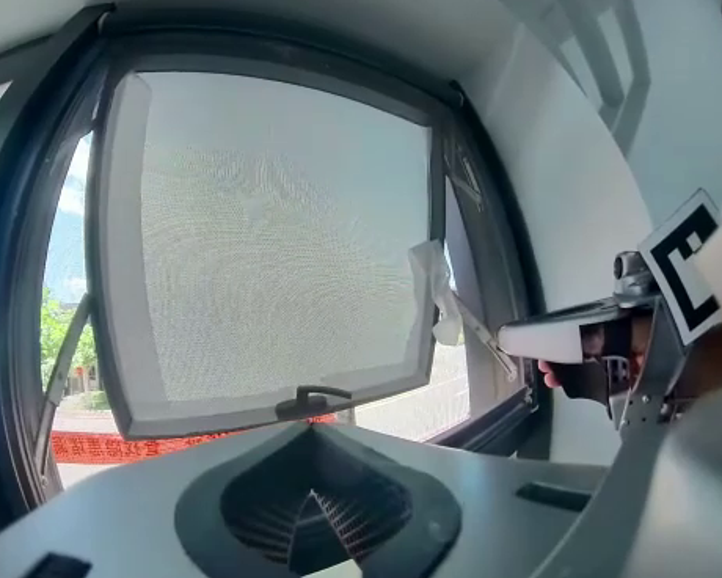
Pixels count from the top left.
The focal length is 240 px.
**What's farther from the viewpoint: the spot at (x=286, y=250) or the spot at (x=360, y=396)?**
the spot at (x=360, y=396)

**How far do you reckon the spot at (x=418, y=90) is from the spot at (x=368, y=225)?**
36.1 cm

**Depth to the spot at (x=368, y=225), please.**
56.5 cm

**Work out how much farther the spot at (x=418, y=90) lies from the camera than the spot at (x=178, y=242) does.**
13.6 cm

